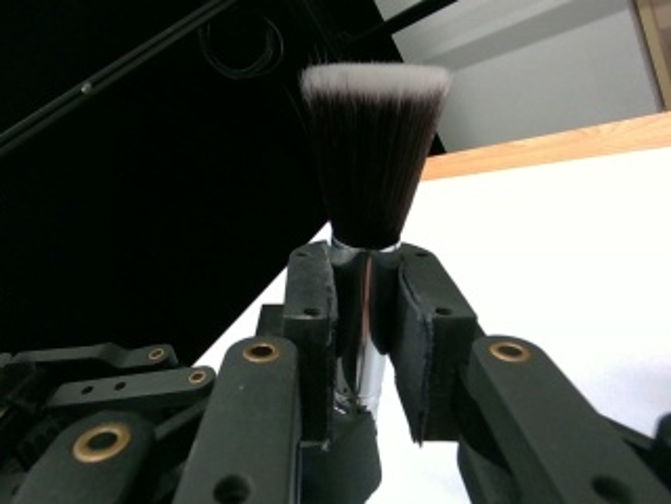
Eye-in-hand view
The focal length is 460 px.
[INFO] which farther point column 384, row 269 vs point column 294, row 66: point column 294, row 66
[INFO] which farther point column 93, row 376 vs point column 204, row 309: point column 204, row 309
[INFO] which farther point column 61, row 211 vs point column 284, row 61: point column 284, row 61
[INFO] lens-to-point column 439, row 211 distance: 49.5 centimeters
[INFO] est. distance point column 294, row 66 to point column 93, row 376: 154.0 centimeters
